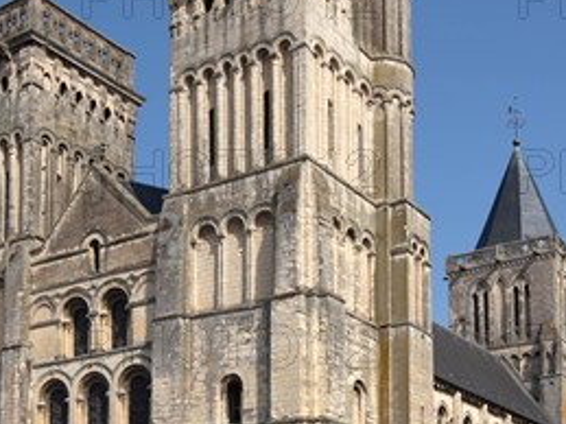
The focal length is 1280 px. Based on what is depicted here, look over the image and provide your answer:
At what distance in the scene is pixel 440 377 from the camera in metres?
50.1

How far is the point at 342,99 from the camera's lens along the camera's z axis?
40.1 metres

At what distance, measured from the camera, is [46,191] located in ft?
147

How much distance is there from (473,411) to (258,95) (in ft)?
67.8

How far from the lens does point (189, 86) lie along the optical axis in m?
40.7

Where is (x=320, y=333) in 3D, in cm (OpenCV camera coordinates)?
(105, 343, 3616)

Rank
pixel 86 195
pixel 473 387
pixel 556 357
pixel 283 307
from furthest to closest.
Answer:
pixel 556 357, pixel 473 387, pixel 86 195, pixel 283 307

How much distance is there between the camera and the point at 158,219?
1591 inches

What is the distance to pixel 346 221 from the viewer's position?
1530 inches

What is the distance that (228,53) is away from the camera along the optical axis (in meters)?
39.9

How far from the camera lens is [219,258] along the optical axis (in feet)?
126

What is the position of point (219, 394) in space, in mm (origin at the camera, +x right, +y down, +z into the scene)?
(-1845, 5311, 37223)

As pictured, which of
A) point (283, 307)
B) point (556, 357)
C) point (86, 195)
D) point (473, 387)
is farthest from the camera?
point (556, 357)

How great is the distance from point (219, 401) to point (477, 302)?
37.9 metres

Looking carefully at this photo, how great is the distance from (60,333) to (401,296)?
11.2 m

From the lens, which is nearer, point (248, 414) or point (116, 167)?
point (248, 414)

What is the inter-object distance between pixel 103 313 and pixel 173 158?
18.3ft

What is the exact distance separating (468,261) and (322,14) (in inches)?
1456

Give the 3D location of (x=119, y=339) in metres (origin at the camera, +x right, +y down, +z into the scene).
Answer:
(-5.23, 4.08, 40.84)

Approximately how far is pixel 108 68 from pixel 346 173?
13.4m

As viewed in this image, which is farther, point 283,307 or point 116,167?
point 116,167

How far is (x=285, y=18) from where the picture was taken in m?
38.6

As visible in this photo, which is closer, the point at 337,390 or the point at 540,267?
the point at 337,390
